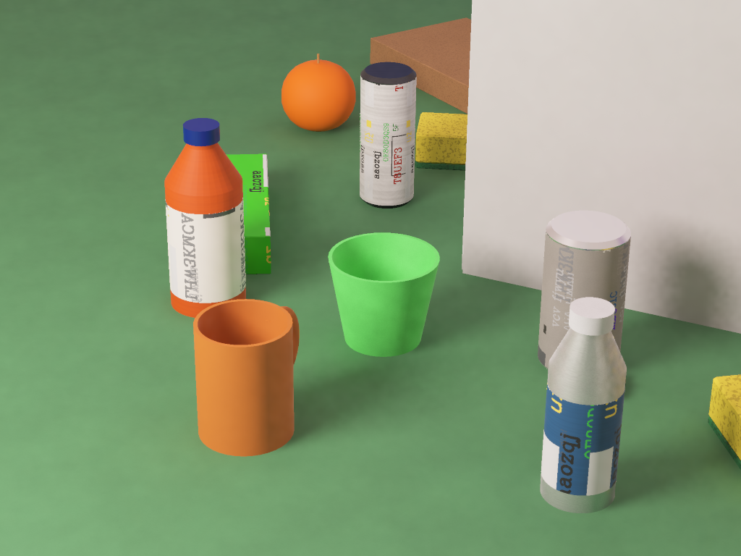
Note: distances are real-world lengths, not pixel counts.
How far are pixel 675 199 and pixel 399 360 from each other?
0.867ft

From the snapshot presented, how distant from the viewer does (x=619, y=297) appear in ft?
4.140

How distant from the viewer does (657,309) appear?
54.42 inches

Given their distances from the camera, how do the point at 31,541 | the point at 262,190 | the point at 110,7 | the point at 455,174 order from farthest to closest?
1. the point at 110,7
2. the point at 455,174
3. the point at 262,190
4. the point at 31,541

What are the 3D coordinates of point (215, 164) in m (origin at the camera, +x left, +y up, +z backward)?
(0.127, 0.093, -1.325)

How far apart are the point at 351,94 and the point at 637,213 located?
18.23 inches

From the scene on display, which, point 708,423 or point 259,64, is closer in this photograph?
point 708,423

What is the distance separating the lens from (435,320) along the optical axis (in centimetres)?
137.4

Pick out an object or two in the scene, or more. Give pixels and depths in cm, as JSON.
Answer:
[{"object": "mug", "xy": [245, 376], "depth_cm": 115.6}, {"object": "bottle", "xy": [204, 222], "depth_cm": 133.1}]

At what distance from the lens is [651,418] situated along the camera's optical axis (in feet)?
4.062

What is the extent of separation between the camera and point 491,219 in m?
1.416

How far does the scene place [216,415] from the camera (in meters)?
1.177

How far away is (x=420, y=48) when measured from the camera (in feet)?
6.200

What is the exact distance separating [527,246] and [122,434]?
0.407 m

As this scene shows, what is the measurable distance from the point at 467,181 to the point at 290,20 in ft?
2.417

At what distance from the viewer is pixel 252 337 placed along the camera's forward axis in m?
1.220

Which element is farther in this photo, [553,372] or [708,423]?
[708,423]

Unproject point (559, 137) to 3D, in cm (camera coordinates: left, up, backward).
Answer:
(-15.8, 11.8, -135.4)
